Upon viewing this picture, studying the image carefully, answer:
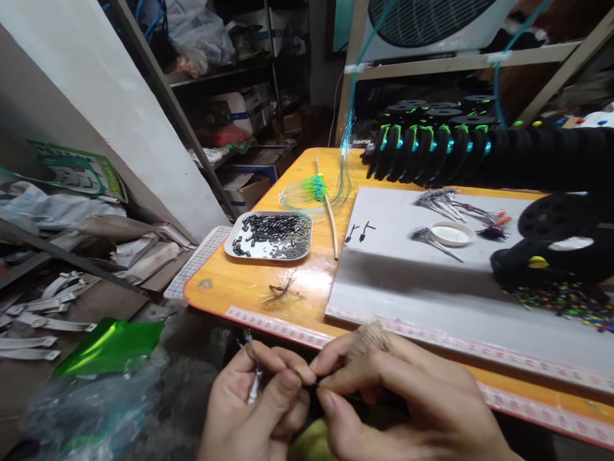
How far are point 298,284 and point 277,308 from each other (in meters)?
0.048

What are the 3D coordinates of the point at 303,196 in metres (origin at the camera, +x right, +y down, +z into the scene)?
(-0.009, -0.098, 0.440)

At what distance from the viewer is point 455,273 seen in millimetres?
283

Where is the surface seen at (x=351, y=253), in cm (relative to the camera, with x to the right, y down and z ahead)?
(6.1, 4.3, 30.2)

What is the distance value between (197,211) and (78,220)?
15.32 inches

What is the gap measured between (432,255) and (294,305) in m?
0.205

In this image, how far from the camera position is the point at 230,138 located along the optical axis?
1014 millimetres

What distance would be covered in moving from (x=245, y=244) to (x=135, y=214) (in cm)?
75.6

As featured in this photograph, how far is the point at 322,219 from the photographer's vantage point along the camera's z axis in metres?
0.389

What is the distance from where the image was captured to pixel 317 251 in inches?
12.90

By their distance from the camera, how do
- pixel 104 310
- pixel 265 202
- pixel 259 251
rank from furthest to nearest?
pixel 104 310, pixel 265 202, pixel 259 251

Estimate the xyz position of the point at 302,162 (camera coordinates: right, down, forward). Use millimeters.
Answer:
(-14, -252, 573)

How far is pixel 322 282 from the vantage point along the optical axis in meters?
0.283

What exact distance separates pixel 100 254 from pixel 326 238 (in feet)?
2.792

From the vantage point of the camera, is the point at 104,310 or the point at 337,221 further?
the point at 104,310

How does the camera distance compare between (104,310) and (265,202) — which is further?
(104,310)

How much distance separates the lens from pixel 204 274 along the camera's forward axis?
0.286 meters

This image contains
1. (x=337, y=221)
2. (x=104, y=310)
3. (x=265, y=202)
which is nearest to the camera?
(x=337, y=221)

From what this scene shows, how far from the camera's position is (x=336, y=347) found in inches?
6.01

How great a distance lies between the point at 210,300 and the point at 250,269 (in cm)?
7.4

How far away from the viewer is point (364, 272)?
10.93 inches

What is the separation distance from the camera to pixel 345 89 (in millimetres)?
539
